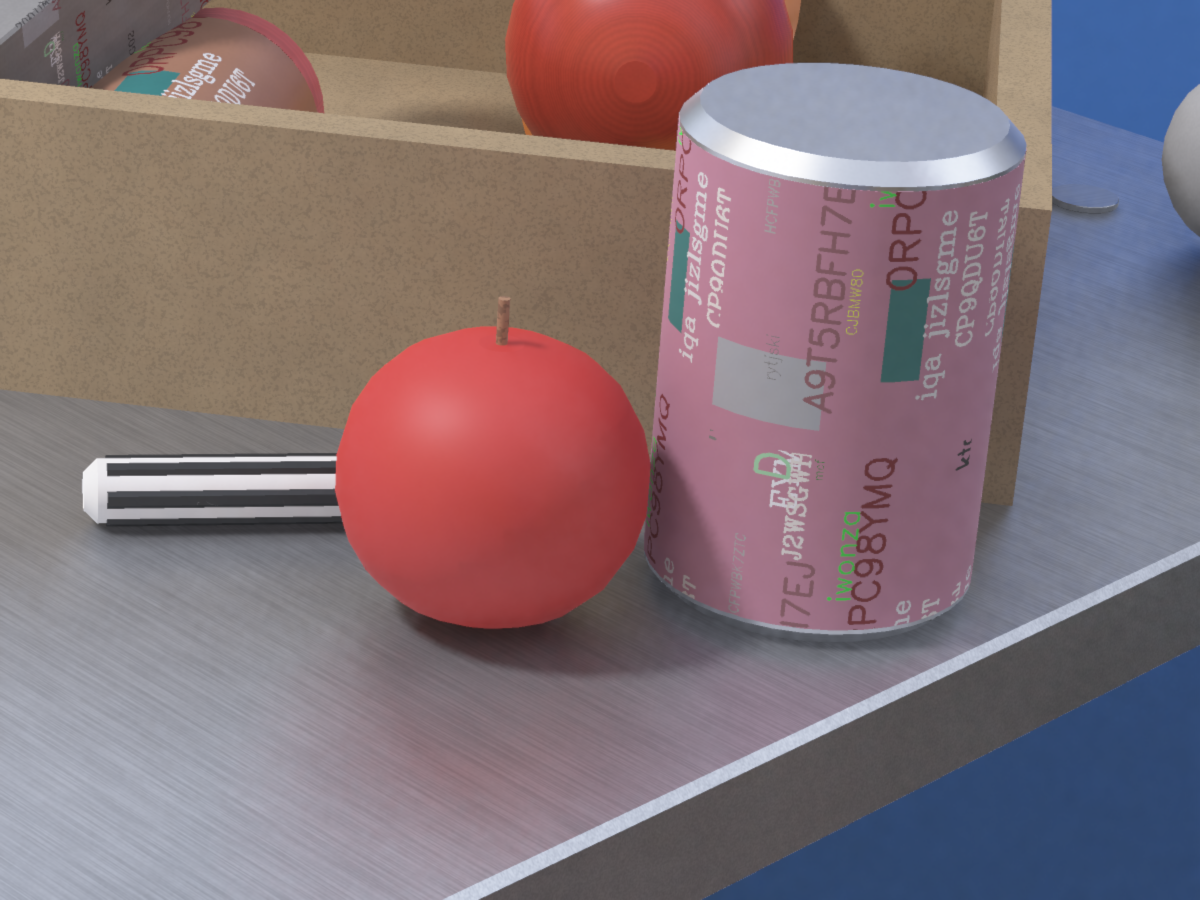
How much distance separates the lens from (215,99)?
82.9cm

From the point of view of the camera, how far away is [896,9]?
1.032m

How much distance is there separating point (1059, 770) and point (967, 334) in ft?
2.919

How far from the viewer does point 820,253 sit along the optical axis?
26.40 inches

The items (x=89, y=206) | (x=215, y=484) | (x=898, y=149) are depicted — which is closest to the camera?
(x=898, y=149)

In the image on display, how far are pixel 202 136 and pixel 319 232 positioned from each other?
0.116ft

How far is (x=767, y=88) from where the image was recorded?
0.706 meters

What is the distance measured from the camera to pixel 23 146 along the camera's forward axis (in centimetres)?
77.8

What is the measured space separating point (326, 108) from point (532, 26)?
19.5 cm

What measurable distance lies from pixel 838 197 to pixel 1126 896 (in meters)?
0.934

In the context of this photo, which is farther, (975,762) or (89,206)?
(975,762)

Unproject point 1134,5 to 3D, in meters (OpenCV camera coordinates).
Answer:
(0.230, -0.191, 1.410)

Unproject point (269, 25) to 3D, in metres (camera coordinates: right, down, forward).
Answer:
(-0.090, -0.116, 0.896)

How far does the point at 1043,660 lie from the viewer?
733 millimetres

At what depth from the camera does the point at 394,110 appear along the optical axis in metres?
1.014

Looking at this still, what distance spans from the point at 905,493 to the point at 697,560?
0.048 metres

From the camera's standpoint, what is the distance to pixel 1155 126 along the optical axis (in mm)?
1418

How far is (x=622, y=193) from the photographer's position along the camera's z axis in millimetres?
764

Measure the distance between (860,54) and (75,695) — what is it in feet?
1.490

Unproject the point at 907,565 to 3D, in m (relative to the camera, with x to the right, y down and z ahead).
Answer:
(0.066, 0.025, 0.704)

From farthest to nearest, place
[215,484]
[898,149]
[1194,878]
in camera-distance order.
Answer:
1. [1194,878]
2. [215,484]
3. [898,149]

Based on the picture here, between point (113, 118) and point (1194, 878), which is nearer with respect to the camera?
point (113, 118)
